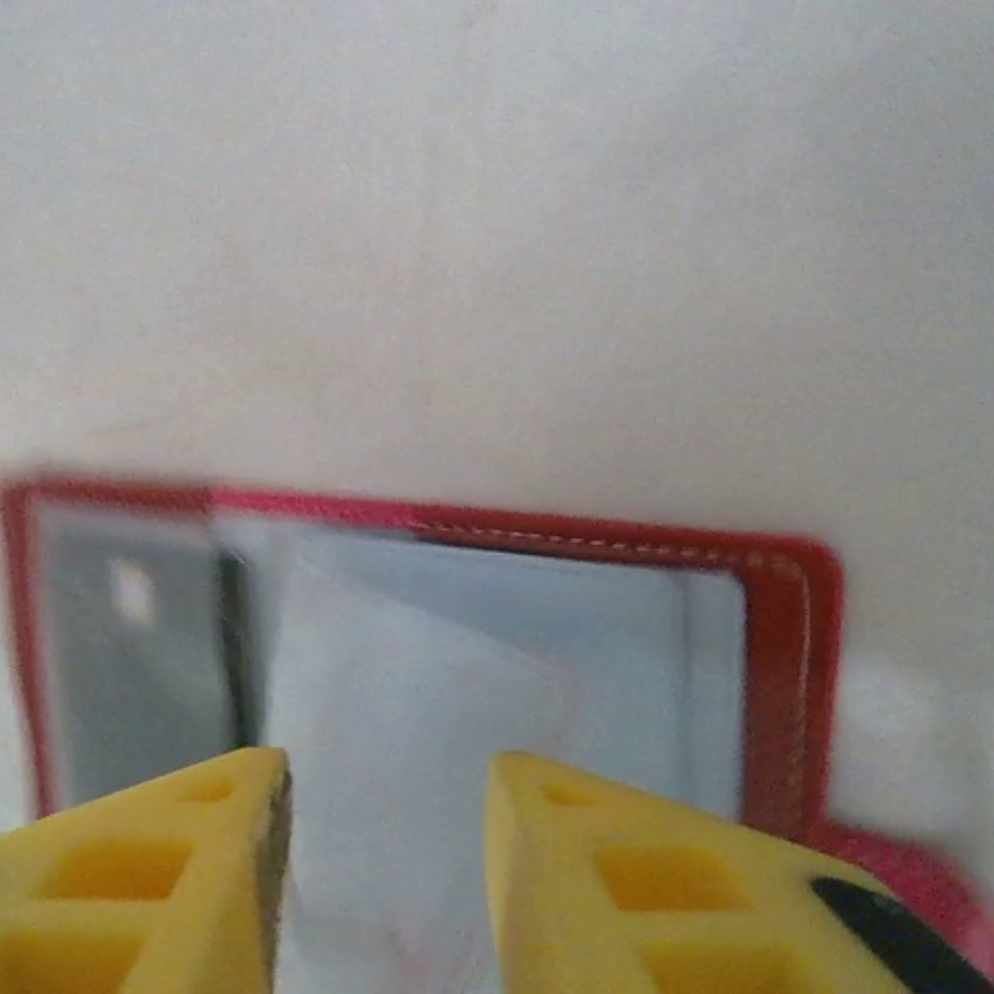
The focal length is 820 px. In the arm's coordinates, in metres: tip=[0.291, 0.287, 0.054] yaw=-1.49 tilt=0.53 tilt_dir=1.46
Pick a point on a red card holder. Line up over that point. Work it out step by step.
Red card holder: pixel (785, 661)
Where the gripper would land: (521, 630)
Offset right in the image ≈ 0.038 m
Offset up in the image ≈ 0.006 m (measured parallel to the ground, though from here the point appears below the landing spot)
Image right, in the arm's axes = (cos(yaw), sin(yaw)) = (cos(-1.49), sin(-1.49)) = (0.081, -0.997)
Image up, in the arm's axes = (-sin(yaw), cos(yaw)) = (0.997, 0.081)
Move = offset right × image right + offset up × image up = 0.038 × (0.081, -0.997) + 0.006 × (0.997, 0.081) = (0.009, -0.037) m
New position = tip + move = (0.291, 0.287) + (0.009, -0.037) = (0.300, 0.250) m
Length of the move = √(0.009² + (-0.037)²) = 0.038 m
Already lined up (within 0.02 m)? 0.038 ≥ 0.02, so no
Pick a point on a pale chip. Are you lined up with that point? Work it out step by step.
Pale chip: pixel (133, 589)
Where the gripper would land: (521, 630)
Offset right in the image ≈ -0.087 m
Offset up in the image ≈ -0.016 m (measured parallel to the ground, though from here the point appears above the landing spot)
Image right, in the arm's axes = (cos(yaw), sin(yaw)) = (cos(-1.49), sin(-1.49)) = (0.081, -0.997)
Image up, in the arm's axes = (-sin(yaw), cos(yaw)) = (0.997, 0.081)
Move = offset right × image right + offset up × image up = -0.087 × (0.081, -0.997) + (-0.016) × (0.997, 0.081) = (-0.023, 0.085) m
New position = tip + move = (0.291, 0.287) + (-0.023, 0.085) = (0.268, 0.372) m
Length of the move = √((-0.023)² + 0.085²) = 0.088 m
Lined up (within 0.02 m)? 0.088 ≥ 0.02, so no
